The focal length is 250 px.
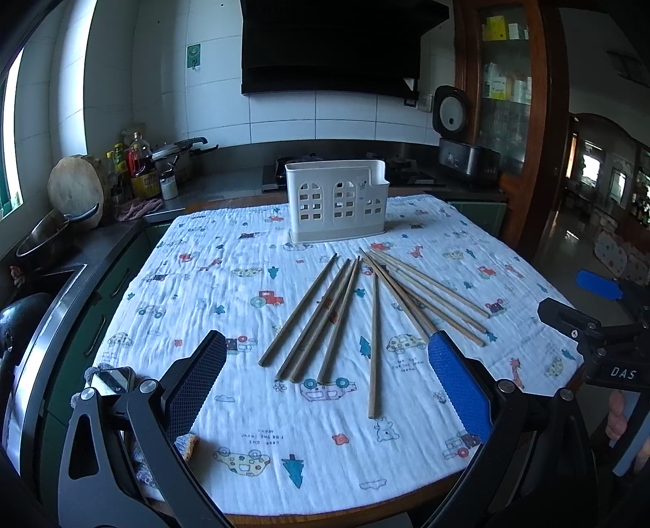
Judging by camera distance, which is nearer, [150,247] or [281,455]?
[281,455]

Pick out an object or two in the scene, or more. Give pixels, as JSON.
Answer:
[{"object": "desk", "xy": [308, 516]}]

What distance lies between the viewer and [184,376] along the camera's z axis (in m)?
0.069

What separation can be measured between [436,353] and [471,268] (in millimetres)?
372

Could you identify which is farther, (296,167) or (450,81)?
(450,81)

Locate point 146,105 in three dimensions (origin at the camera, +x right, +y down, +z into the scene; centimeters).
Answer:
(-92.9, -80.7, 83.4)

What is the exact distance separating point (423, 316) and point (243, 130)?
3.911 feet

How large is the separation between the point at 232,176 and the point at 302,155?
37.4 centimetres

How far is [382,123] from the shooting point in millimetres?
1196

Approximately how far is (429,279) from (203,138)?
1013 millimetres

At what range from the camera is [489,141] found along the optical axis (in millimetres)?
1085

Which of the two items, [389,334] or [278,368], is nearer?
[278,368]

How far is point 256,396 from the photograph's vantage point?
8.59 inches

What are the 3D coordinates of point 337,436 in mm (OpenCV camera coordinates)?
(9, 156, 186)

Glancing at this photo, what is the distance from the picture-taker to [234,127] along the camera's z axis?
1.054m

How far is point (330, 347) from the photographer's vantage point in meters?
0.268

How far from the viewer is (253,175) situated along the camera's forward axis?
3.314 feet

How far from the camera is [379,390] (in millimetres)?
226
